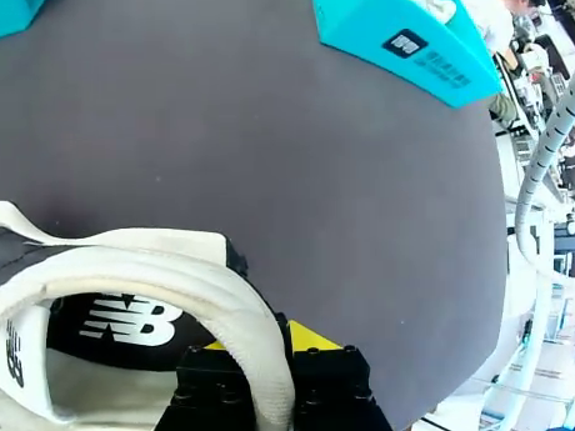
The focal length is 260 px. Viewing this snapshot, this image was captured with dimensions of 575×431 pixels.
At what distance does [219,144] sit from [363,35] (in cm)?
24.9

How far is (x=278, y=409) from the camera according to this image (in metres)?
0.068

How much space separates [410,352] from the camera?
0.342m

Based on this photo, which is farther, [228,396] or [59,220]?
[59,220]

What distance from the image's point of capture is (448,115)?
0.449 meters

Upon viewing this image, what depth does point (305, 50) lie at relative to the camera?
0.299 metres

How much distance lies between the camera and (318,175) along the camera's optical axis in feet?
0.943

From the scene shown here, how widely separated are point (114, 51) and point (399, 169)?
15.46 inches

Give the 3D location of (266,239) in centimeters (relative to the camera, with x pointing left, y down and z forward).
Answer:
(2.0, 2.3, 25.5)

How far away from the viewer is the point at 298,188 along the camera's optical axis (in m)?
0.275

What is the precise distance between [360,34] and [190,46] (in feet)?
0.722

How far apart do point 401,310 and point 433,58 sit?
0.387 m

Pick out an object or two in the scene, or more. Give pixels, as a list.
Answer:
- shoe [95, 295]

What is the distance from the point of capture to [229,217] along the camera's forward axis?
241mm

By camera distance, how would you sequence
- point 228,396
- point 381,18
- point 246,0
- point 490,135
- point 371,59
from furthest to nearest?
point 490,135 → point 371,59 → point 246,0 → point 381,18 → point 228,396

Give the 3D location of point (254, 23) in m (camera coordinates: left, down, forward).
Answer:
(0.039, -0.248, 0.271)

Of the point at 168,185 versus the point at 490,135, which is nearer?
the point at 168,185

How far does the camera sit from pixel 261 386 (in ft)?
0.224
